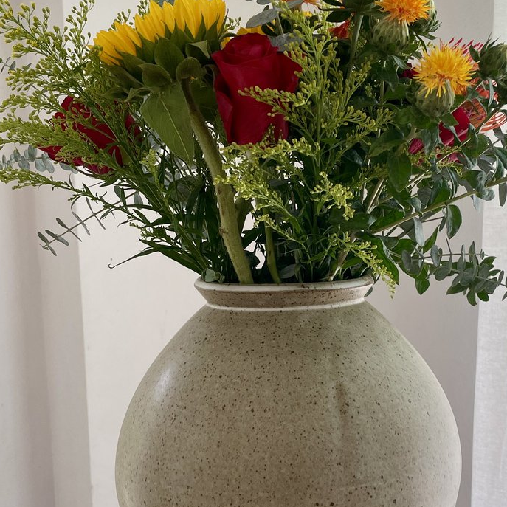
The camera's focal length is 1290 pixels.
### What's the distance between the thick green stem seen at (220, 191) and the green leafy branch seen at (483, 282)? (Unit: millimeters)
201

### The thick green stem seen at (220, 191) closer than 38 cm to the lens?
Nope.

